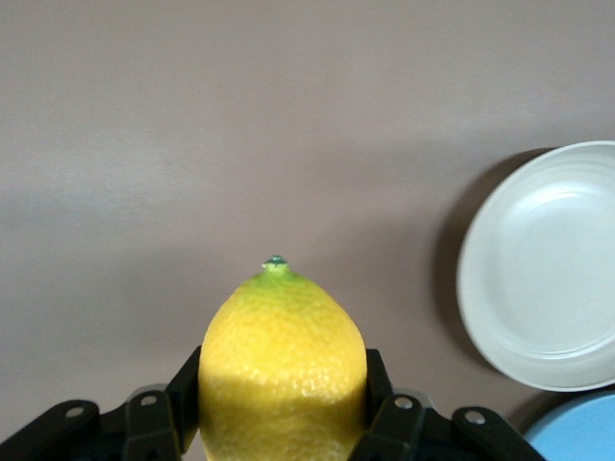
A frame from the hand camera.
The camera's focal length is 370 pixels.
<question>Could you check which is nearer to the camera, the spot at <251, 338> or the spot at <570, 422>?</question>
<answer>the spot at <251, 338></answer>
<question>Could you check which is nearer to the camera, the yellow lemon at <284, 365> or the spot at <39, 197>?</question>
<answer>the yellow lemon at <284, 365></answer>
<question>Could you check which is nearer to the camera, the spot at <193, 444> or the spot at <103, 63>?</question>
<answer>the spot at <103, 63></answer>
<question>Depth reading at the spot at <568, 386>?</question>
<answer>approximately 296 millimetres</answer>
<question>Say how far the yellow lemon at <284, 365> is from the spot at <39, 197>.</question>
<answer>approximately 260 millimetres</answer>
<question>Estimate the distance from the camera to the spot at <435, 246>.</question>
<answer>approximately 292 millimetres</answer>
